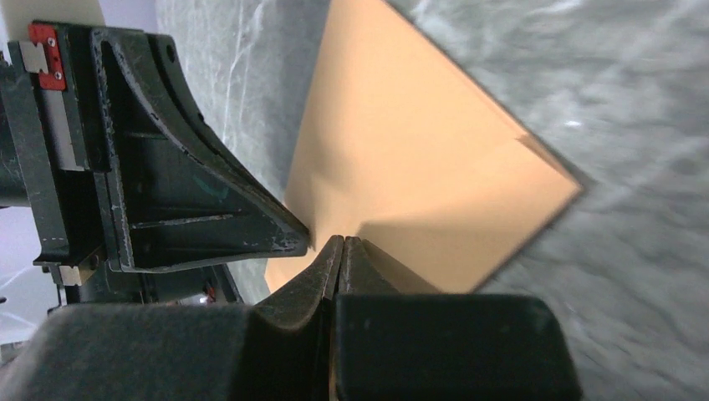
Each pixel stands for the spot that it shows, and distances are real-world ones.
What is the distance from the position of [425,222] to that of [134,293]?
374mm

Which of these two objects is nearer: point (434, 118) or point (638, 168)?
point (638, 168)

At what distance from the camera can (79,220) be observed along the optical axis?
0.470 feet

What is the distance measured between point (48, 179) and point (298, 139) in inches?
3.94

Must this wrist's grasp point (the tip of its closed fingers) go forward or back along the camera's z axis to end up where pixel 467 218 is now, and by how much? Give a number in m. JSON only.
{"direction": "back", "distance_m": 0.047}

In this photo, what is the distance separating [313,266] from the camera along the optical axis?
0.106 meters

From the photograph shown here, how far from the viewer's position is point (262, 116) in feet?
0.736

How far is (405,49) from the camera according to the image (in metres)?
0.112

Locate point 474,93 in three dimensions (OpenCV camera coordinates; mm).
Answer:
(29, -27, 94)

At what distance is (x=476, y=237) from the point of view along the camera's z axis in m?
0.100

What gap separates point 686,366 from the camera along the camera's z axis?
67 mm

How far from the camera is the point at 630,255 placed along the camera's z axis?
7.1cm

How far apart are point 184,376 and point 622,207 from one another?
7.9cm

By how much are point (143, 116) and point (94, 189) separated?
3.7cm

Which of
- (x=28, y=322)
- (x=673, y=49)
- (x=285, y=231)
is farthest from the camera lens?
(x=28, y=322)

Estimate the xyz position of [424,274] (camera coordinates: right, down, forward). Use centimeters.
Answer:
(2.1, 2.5, 12.1)

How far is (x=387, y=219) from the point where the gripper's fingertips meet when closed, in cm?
2.5

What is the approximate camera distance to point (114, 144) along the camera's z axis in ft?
0.449

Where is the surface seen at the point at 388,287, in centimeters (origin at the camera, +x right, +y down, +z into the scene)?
(0.7, 2.2, 8.9)

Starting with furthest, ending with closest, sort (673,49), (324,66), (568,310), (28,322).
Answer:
(28,322) → (324,66) → (568,310) → (673,49)

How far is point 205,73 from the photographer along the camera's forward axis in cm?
32.7

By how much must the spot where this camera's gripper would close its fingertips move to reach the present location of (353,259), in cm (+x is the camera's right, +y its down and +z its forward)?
(0.3, 0.0, -3.7)

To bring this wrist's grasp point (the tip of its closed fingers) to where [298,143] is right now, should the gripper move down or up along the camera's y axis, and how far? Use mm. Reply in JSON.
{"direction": "up", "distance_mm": 47}

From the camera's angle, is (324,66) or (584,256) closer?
(584,256)

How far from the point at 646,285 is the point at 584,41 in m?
0.049

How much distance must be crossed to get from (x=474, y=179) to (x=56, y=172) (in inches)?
5.70

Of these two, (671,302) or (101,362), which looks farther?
(671,302)
